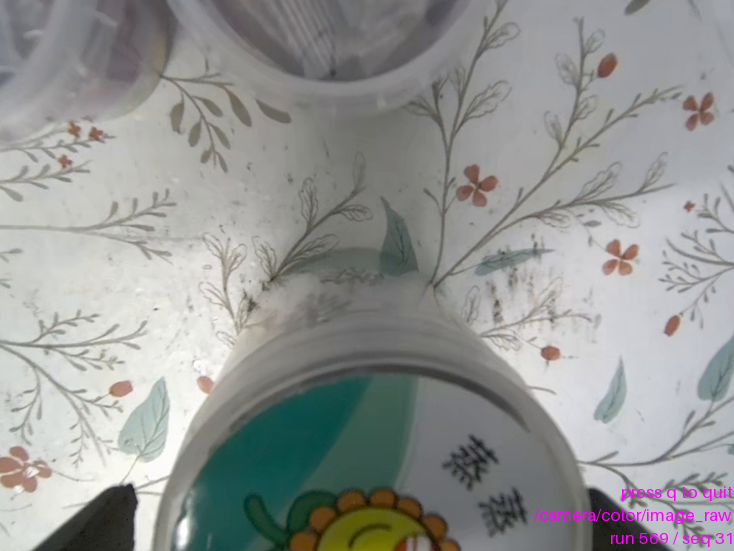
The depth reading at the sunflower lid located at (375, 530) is 7.7 cm.
